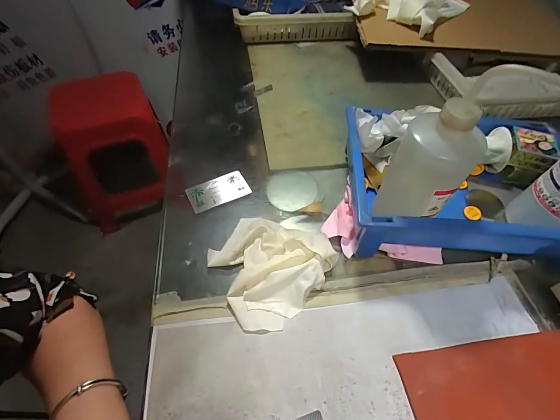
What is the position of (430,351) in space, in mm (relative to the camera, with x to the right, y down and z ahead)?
(162, 152, 318)

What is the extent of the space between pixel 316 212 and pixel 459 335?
226mm

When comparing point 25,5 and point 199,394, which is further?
point 25,5

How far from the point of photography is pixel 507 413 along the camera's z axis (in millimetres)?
283

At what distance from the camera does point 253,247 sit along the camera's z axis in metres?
0.375

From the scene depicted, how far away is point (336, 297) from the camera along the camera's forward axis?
351 millimetres

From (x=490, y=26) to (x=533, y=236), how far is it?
93.7 centimetres

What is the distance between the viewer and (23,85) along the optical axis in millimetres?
1329

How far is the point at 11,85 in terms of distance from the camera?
1327mm

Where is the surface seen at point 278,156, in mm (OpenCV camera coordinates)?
(-3, -92, 508)

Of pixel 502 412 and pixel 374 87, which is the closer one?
pixel 502 412

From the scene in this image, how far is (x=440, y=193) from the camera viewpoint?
28.9cm

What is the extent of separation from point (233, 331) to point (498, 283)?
1.089 feet

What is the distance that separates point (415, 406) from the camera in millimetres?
285

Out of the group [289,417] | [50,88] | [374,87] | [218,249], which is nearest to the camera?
[289,417]

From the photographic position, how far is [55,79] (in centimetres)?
131.9

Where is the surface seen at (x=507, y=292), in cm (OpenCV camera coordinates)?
(28.1, 10.2, 36.6)

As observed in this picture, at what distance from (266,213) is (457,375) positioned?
29.1 cm

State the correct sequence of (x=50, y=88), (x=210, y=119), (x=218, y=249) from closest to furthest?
(x=218, y=249) → (x=210, y=119) → (x=50, y=88)

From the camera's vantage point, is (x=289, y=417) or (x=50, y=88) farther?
(x=50, y=88)

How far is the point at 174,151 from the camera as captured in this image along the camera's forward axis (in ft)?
1.642

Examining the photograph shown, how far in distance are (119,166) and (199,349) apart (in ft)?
5.194

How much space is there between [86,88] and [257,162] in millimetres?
1258
